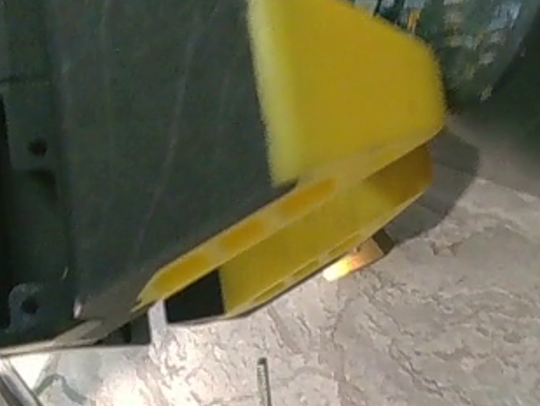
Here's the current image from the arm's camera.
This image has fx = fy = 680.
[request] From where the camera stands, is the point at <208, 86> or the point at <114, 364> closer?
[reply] the point at <208, 86>
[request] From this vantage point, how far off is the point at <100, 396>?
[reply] approximately 380 mm
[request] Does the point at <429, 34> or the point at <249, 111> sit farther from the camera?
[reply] the point at <429, 34>
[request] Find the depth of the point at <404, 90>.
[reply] approximately 112 mm
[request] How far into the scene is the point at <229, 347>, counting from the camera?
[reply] approximately 296 mm
